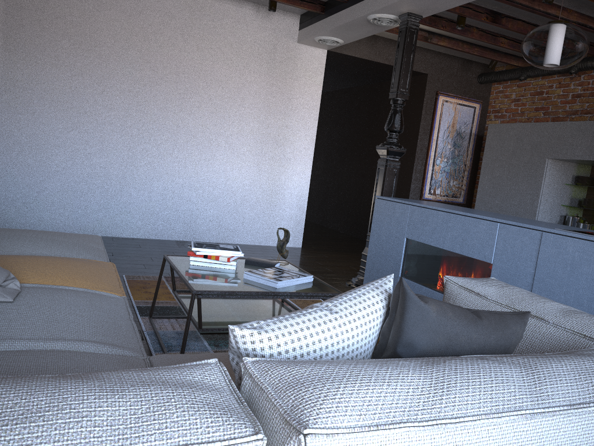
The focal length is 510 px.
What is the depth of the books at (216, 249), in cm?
284.0
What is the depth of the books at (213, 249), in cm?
283.8
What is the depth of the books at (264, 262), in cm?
298.4
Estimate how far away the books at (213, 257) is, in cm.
282.2
